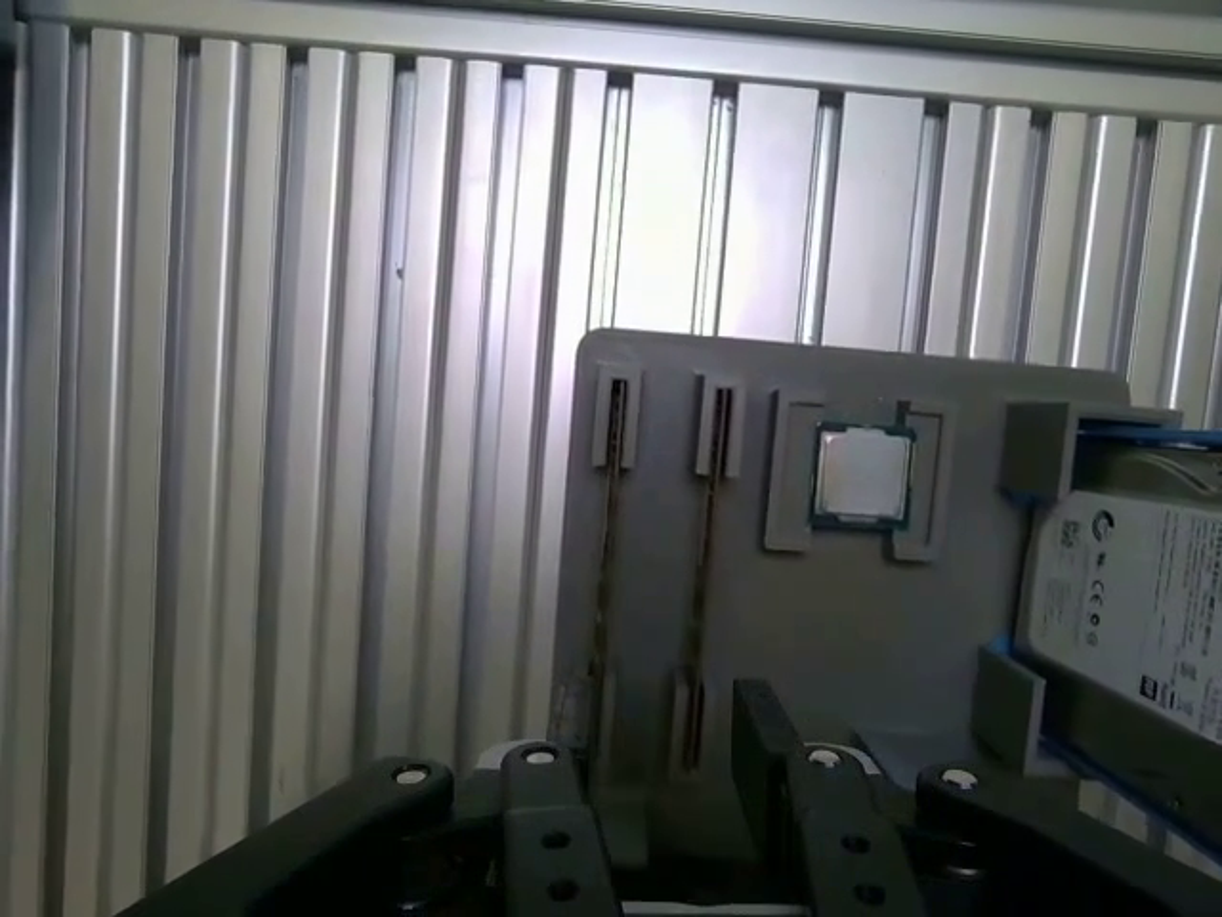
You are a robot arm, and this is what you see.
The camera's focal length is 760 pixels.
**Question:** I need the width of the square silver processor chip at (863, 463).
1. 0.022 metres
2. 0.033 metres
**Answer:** 2. 0.033 metres

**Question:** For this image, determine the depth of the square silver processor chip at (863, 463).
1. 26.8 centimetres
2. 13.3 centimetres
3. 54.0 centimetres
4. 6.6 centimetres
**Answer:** 1. 26.8 centimetres

